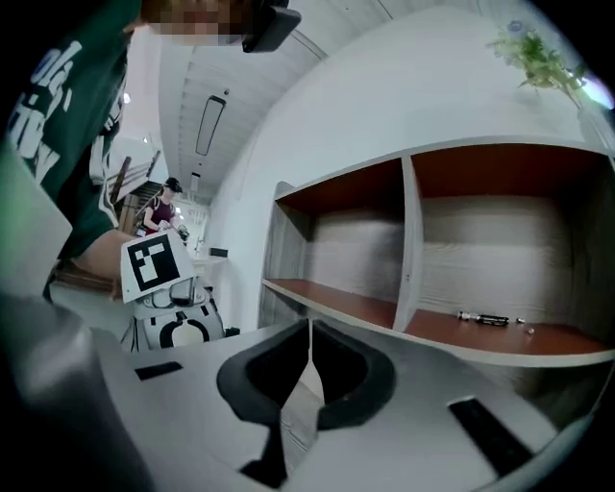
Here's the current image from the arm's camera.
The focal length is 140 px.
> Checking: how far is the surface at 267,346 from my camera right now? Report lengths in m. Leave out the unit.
0.067
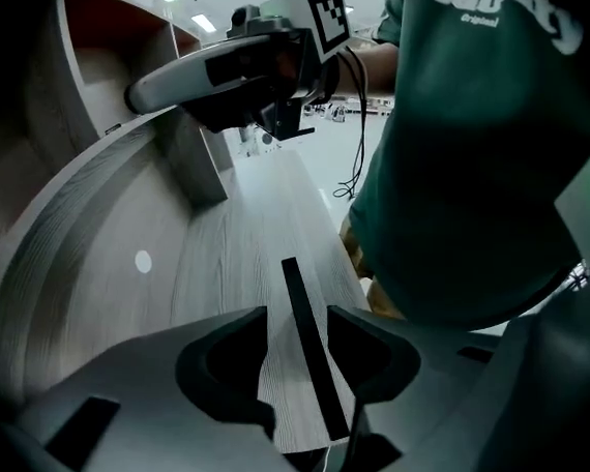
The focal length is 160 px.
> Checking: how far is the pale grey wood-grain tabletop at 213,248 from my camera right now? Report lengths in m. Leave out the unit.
0.390
